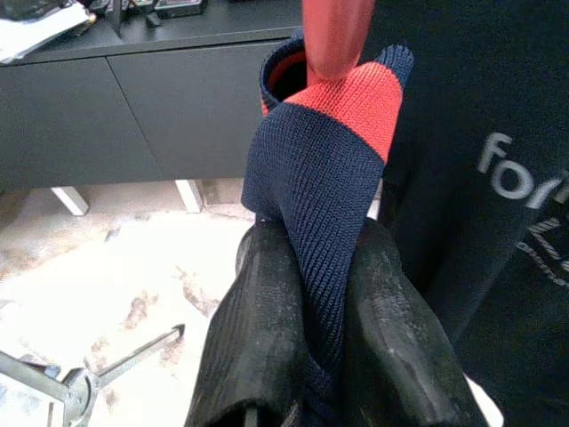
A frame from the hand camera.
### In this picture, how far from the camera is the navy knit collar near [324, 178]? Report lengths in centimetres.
Approx. 6.6 cm

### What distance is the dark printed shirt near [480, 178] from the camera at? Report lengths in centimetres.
Approx. 25.7 cm

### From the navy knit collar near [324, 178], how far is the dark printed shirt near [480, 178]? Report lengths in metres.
Approx. 0.233 m

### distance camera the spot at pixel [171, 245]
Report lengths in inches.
Approx. 41.1 in

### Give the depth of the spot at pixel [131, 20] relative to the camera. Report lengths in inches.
Approx. 28.6 in

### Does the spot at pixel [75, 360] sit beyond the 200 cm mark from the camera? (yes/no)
No

